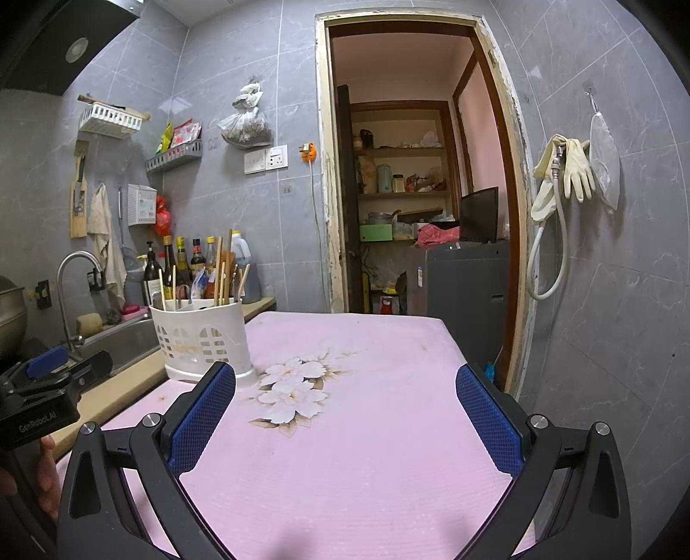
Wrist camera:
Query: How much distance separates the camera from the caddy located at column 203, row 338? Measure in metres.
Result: I'd say 0.339 m.
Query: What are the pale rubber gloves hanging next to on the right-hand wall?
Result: A white hose
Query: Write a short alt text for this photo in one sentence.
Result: A gripper faces a pink floral-covered table in a grey-tiled kitchen with a doorway beyond.
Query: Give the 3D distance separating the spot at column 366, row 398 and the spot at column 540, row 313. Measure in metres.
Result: approx 0.850 m
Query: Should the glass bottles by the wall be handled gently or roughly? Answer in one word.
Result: Gently
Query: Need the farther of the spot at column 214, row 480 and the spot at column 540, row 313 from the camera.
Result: It would be the spot at column 540, row 313.
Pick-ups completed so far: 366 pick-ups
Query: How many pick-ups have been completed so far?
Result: 366 pick-ups
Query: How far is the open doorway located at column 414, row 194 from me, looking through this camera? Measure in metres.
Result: The open doorway located at column 414, row 194 sits about 1.976 m away.
